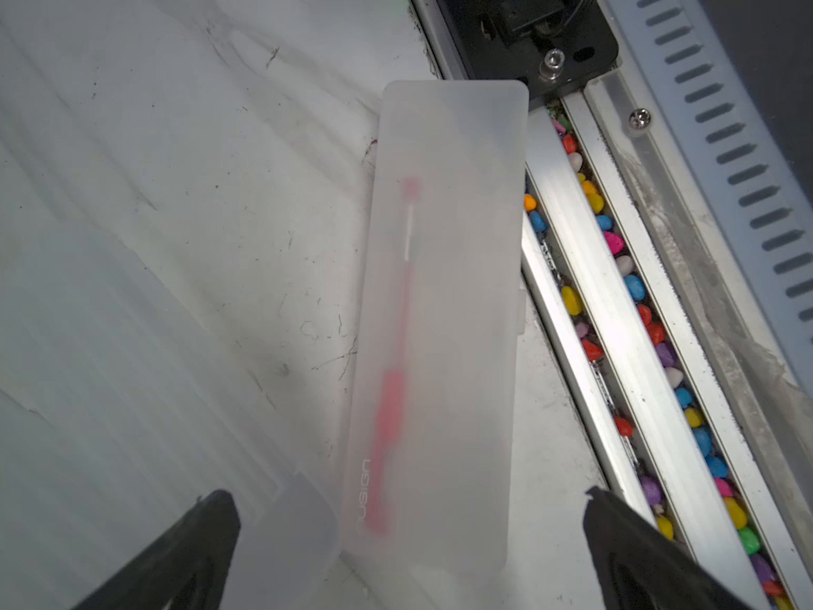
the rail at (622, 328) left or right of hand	Right.
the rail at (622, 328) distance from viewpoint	16.9cm.
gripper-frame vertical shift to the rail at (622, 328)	0.5cm up.
